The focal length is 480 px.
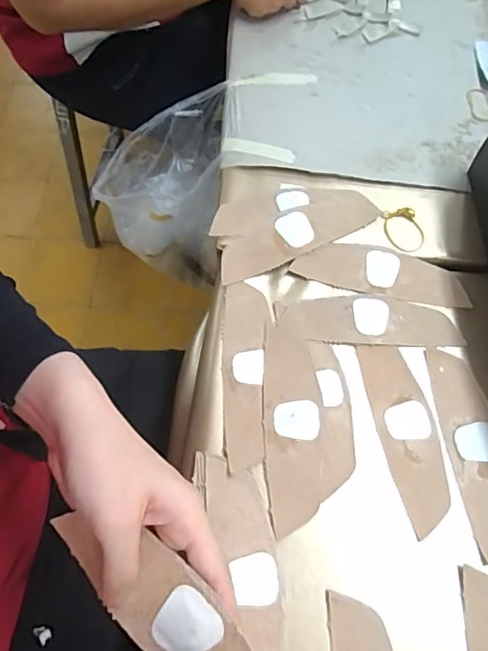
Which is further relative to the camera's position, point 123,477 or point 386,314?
point 386,314

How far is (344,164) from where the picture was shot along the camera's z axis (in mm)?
522

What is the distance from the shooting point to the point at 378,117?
0.543m

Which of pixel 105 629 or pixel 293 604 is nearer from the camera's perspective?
pixel 293 604

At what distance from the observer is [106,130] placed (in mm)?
1272

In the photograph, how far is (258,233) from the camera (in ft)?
1.591

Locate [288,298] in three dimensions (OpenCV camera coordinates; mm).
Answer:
(46, -27, 470)

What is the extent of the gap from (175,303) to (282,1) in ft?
2.450

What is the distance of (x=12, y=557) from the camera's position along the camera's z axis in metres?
0.415

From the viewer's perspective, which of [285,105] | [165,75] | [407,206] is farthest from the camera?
[165,75]

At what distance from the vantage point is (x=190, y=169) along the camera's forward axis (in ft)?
2.096

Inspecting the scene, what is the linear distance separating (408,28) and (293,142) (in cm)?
25.8

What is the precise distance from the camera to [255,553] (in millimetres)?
368

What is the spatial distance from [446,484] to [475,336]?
14.6cm

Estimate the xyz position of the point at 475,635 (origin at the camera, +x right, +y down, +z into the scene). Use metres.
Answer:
(0.173, 0.229, 0.351)

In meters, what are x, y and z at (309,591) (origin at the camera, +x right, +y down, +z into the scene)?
(0.051, 0.200, 0.367)

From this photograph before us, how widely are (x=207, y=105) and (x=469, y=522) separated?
1.779 ft

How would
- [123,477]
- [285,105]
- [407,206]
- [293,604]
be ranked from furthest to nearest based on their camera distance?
[285,105] > [407,206] > [293,604] > [123,477]

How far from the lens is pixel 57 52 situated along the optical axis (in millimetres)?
725

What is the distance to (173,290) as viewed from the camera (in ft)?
4.004

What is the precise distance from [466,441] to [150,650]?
29.0 centimetres

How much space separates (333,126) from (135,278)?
0.809 m

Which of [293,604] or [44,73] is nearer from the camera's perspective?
[293,604]
